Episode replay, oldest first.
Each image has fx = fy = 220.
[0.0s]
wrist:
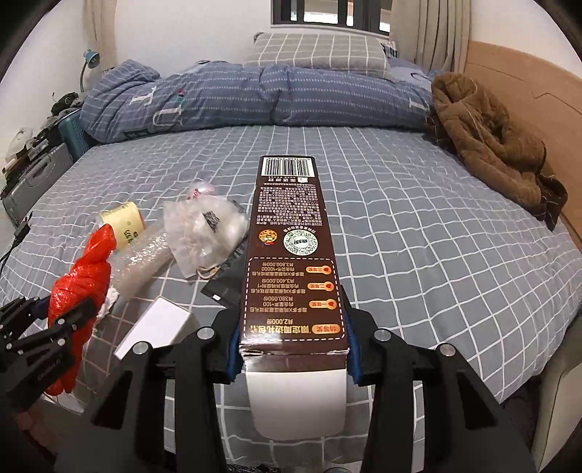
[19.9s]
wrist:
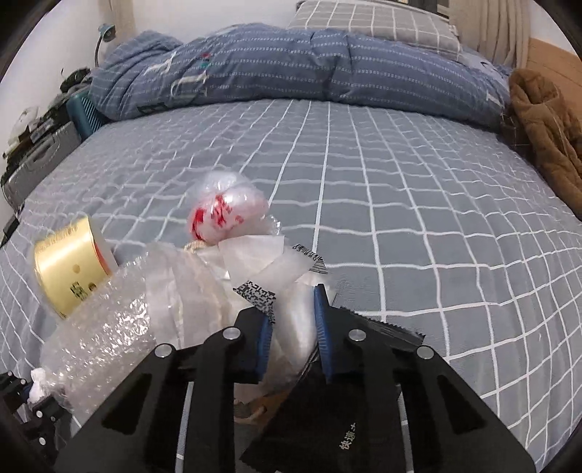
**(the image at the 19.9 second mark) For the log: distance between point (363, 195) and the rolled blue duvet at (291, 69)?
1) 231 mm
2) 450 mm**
2) 450 mm

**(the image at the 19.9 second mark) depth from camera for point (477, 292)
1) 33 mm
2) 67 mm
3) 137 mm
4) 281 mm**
3) 137 mm

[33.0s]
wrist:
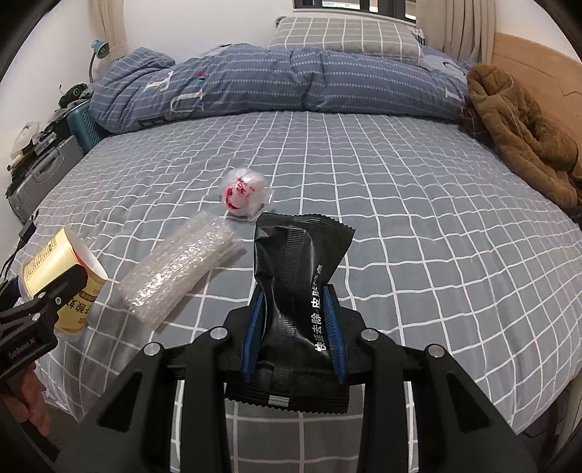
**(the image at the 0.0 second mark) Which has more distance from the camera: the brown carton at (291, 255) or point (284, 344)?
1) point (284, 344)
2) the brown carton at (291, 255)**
2) the brown carton at (291, 255)

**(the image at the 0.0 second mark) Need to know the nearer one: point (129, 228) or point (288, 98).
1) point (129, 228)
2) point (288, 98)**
1) point (129, 228)

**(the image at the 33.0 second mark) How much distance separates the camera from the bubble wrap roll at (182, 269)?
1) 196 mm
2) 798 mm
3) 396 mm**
1) 196 mm

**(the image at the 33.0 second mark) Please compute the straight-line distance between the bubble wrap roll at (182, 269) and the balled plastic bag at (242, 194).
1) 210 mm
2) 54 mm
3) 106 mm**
3) 106 mm

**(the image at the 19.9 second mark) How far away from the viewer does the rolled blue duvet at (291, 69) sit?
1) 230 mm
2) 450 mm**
2) 450 mm

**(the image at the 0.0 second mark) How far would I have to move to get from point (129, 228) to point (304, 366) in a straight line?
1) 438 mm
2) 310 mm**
2) 310 mm

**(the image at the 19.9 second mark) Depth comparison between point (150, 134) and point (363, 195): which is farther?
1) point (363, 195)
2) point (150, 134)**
2) point (150, 134)

